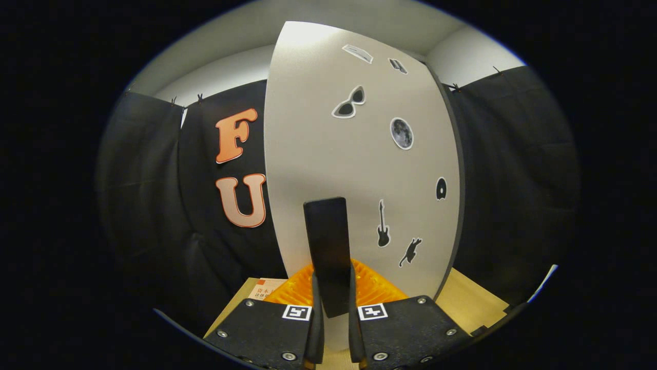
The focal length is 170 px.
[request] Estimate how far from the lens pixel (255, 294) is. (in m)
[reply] 0.496 meters.
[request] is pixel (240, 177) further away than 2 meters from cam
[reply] No.
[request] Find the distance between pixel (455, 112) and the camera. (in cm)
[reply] 86.7 centimeters.
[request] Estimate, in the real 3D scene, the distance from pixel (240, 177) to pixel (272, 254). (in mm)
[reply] 490 millimeters.
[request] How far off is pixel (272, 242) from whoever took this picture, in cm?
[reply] 79.2 centimeters.
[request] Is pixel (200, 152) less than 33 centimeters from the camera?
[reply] No.
